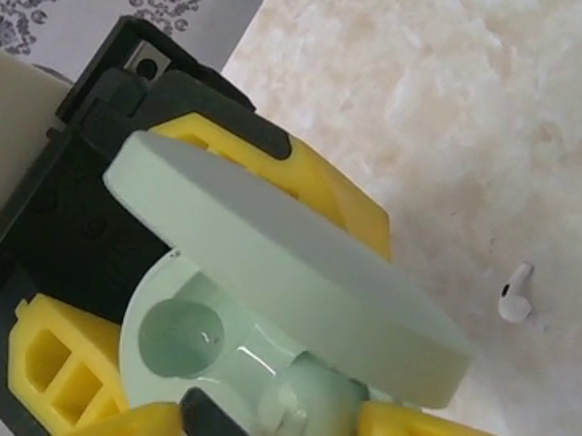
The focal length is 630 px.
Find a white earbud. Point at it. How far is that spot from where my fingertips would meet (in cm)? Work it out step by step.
Where the fingertips would meet: pixel (275, 434), depth ≈ 9.3 cm
White earbud: pixel (515, 308), depth ≈ 33.7 cm
Forward = object depth − fingertip depth = 33.7 − 9.3 = 24.4 cm
Right of the fingertips ≈ 13.0 cm
Down from the fingertips ≈ 2.5 cm
Total distance = √(forward² + right² + down²) = √(24.4² + 13.0² + 2.5²) = 27.8 cm
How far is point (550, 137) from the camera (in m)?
0.360
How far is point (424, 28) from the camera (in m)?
0.463
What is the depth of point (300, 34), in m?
0.580
